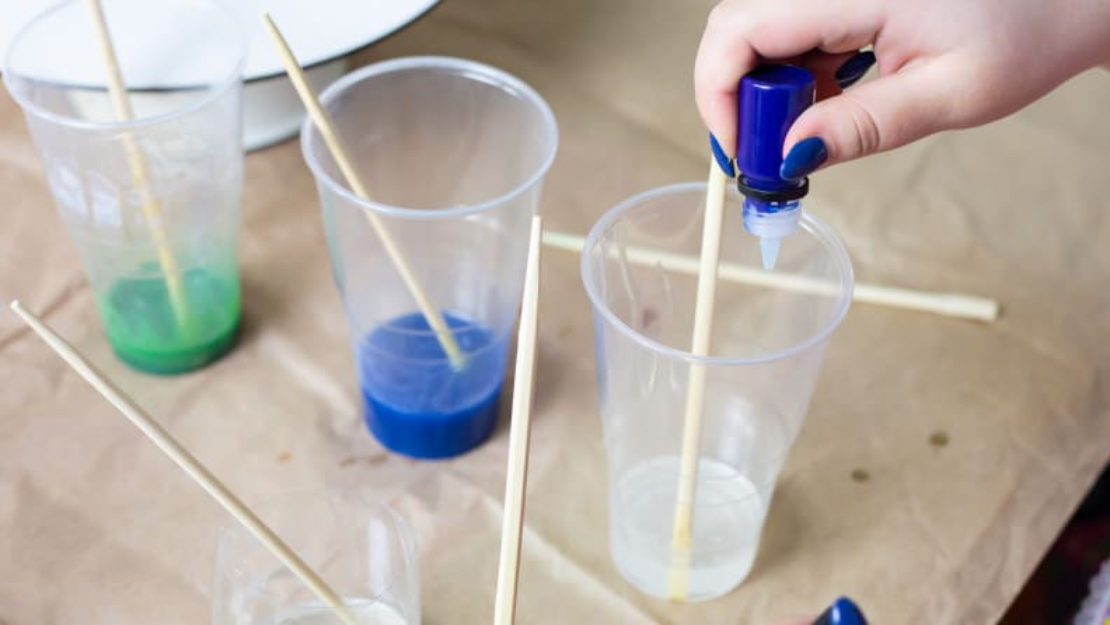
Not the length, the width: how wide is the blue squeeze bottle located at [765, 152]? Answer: approx. 2.2 cm
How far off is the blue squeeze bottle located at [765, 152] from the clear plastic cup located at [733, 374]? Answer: approx. 10.3 cm
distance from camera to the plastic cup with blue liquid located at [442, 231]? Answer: approx. 68.0 cm
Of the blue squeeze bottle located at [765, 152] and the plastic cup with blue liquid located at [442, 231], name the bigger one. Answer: the plastic cup with blue liquid
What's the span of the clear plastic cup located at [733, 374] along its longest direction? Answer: approx. 13.6 cm
